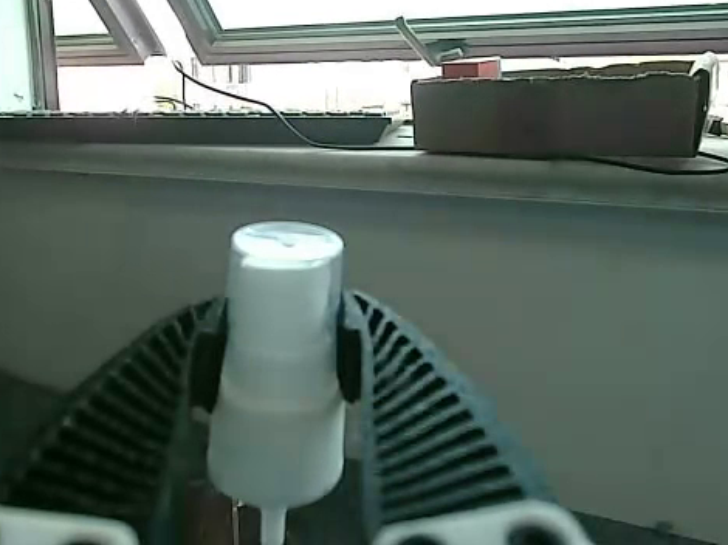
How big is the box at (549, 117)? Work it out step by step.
True size ≈ 18.4 cm
Edge pixels: (416, 130), (710, 103)
Size in the image = √((710 − 416)² + (130 − 103)²) = 295 px
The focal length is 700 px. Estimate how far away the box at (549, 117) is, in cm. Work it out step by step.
Distance = focal length × true size ÷ size in the image = 700 × 18.4 ÷ 295 = 43.7 cm
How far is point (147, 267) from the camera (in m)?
0.663
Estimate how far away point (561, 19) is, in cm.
94.5
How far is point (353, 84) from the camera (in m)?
1.105
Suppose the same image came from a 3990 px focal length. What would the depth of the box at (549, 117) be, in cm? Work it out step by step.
Distance = focal length × true size ÷ size in the image = 3990 × 18.4 ÷ 295 = 248.9 cm
